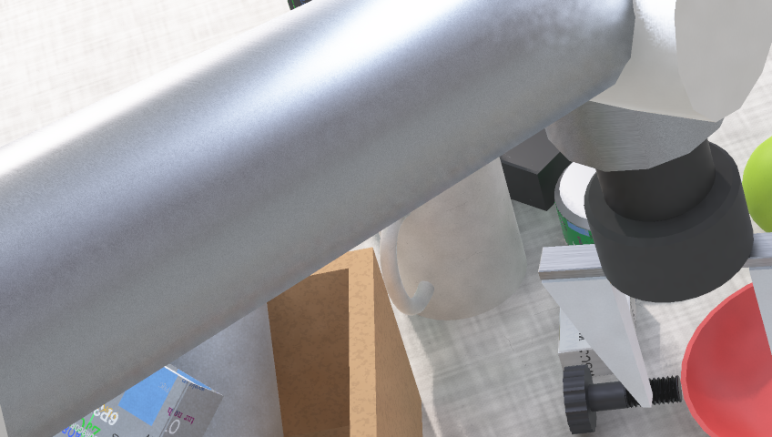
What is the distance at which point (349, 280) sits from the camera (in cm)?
137.0

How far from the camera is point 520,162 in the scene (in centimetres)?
160.2

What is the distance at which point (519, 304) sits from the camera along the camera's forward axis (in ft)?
4.937

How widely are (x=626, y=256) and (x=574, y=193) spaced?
474 millimetres

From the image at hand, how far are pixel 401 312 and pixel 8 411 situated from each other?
89.1 centimetres

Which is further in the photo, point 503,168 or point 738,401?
point 503,168

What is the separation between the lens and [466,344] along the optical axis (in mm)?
1489

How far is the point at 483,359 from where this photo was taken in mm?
1476

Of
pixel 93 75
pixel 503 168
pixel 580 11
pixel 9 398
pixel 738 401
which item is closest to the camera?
pixel 9 398

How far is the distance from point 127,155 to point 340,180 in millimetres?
84

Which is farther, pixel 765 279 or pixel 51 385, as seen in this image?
pixel 765 279

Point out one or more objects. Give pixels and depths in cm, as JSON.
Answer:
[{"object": "bolt", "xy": [606, 396], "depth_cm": 139.3}]

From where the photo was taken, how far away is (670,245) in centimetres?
103.1

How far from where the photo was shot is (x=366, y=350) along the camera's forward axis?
1324 millimetres

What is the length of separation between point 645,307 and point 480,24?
2.172 feet

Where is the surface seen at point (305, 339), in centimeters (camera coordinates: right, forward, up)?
(-4.5, 141.2, -6.8)

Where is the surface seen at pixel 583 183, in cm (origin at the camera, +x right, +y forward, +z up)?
(12.0, 152.1, 2.1)

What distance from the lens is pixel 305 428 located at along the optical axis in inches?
57.34
